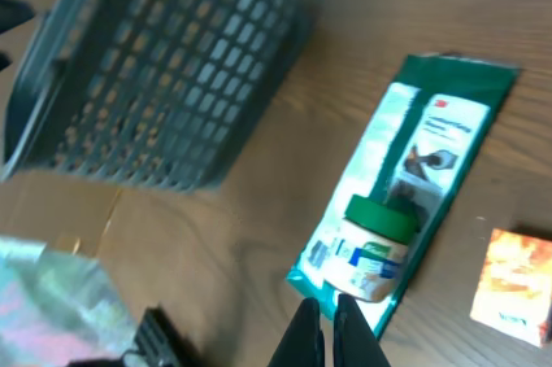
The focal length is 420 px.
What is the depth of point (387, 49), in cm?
51.1
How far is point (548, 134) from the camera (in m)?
0.35
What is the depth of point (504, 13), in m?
0.41
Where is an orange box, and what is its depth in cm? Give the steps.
Position in the image: (520, 285)
Edges: (508, 335), (533, 236)
Apparent size = √((533 − 508)² + (335 − 236)²) = 102 px
Real size ≈ 7.6 cm
Depth = focal length × real size ÷ apparent size = 420 × 7.6 ÷ 102 = 31.3 cm
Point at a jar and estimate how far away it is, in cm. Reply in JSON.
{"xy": [376, 248], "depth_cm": 36.4}
